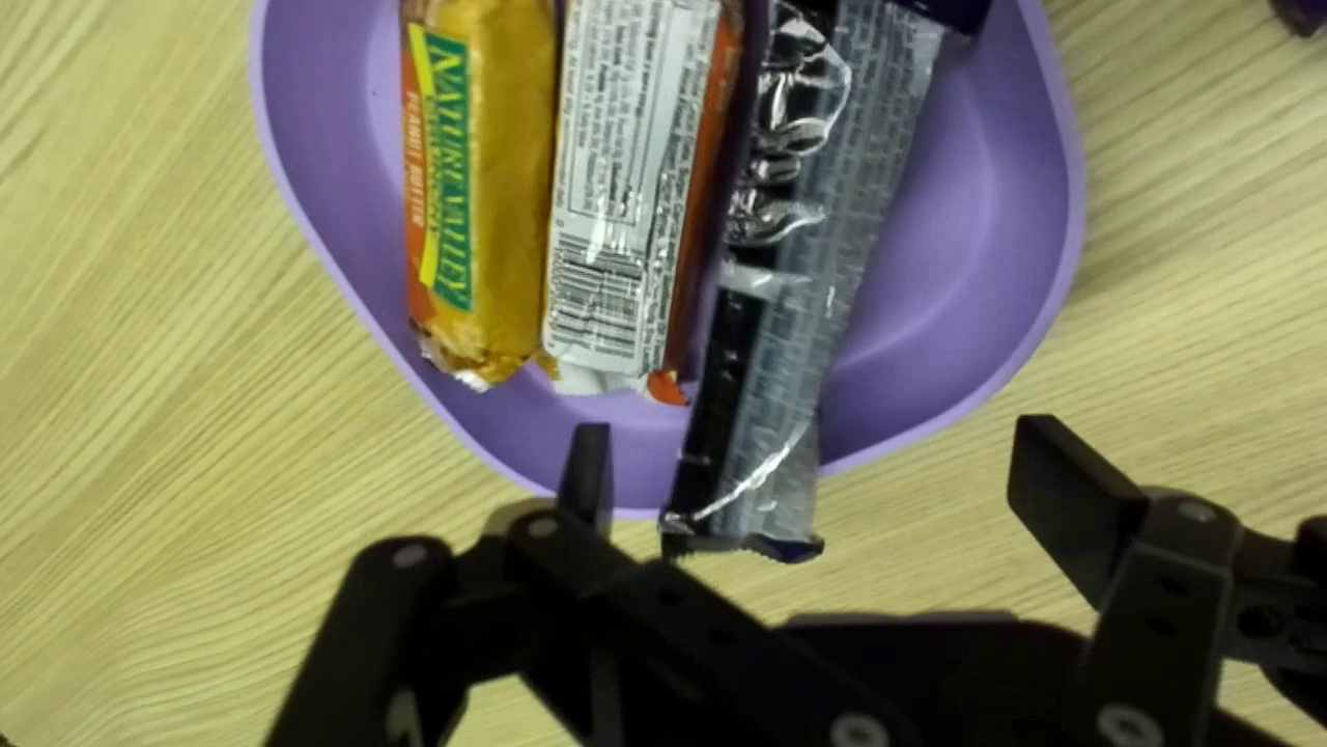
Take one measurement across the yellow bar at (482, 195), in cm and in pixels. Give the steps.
True size: about 3.7 cm
Opposite edges: (405, 196), (551, 195)
Apparent size = sqrt((551 - 405)^2 + (196 - 195)^2) = 146 px
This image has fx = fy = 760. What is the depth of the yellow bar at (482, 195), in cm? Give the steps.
Distance from the camera = focal length * true size / apparent size = 760 * 3.7 / 146 = 19.3 cm
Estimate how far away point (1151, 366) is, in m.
0.204
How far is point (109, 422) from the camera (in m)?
0.320
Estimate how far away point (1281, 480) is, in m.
0.208
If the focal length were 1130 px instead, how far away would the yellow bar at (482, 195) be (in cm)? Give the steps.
Distance from the camera = focal length * true size / apparent size = 1130 * 3.7 / 146 = 28.6 cm
